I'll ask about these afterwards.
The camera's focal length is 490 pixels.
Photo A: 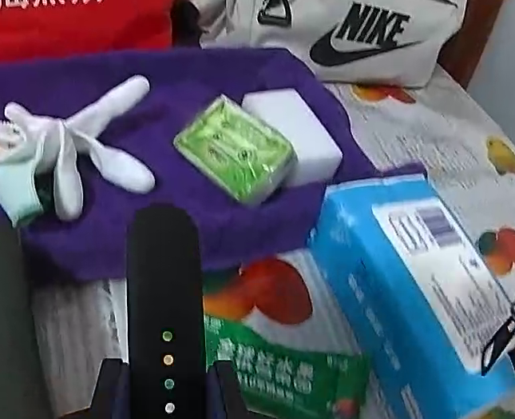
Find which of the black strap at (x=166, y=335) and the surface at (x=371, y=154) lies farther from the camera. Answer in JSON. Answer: {"answer": "surface at (x=371, y=154)"}
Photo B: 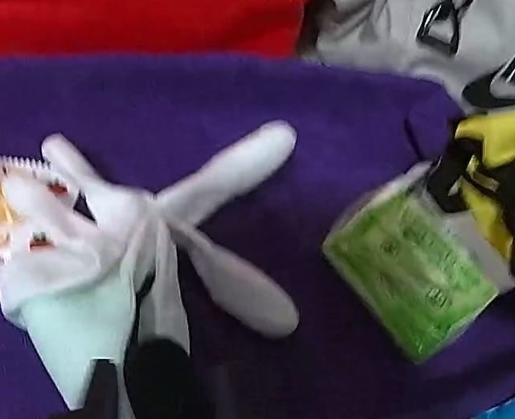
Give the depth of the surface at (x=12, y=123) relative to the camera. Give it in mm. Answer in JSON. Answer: {"answer_mm": 218}
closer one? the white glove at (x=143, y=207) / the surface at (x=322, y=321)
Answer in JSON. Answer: {"answer": "white glove at (x=143, y=207)"}
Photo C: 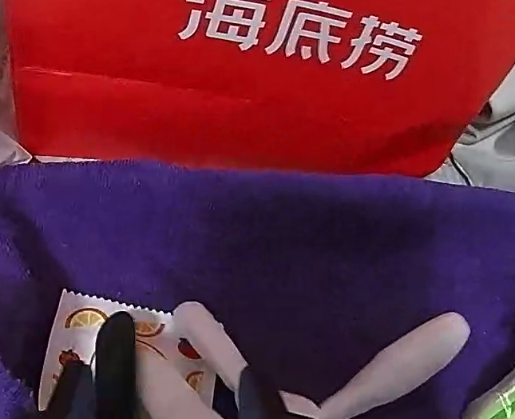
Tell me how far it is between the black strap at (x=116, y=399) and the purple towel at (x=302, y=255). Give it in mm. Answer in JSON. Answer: {"answer_mm": 106}
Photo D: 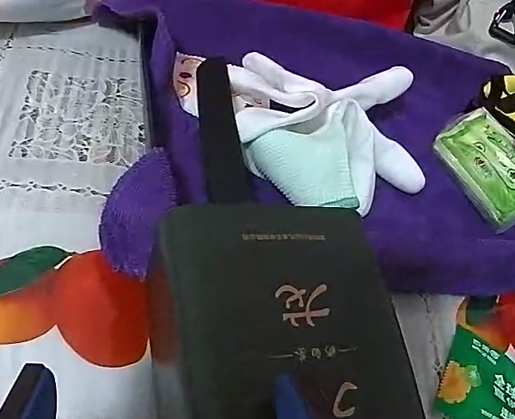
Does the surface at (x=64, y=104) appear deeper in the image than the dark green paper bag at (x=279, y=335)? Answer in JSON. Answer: {"answer": true}
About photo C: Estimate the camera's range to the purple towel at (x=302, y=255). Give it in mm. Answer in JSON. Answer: {"answer_mm": 216}
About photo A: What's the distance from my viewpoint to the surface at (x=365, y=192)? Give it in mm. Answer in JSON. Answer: {"answer_mm": 301}
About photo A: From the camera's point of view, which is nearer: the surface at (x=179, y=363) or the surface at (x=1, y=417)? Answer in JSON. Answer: {"answer": "surface at (x=179, y=363)"}
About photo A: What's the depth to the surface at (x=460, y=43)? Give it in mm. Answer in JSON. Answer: {"answer_mm": 721}
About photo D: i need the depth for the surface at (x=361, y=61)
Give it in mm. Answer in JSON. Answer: {"answer_mm": 368}
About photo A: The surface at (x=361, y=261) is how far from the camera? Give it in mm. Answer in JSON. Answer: {"answer_mm": 281}
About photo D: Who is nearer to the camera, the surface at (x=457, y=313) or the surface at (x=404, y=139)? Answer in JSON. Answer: {"answer": "surface at (x=457, y=313)"}
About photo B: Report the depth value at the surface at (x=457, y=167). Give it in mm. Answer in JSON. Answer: {"answer_mm": 193}
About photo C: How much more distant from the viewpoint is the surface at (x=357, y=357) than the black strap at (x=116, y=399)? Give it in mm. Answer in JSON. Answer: {"answer_mm": 64}
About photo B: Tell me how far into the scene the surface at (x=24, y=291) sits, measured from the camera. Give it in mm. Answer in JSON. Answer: {"answer_mm": 152}
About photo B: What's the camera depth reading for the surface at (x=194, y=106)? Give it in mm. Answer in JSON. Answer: {"answer_mm": 263}
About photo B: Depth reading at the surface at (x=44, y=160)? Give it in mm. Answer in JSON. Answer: {"answer_mm": 220}
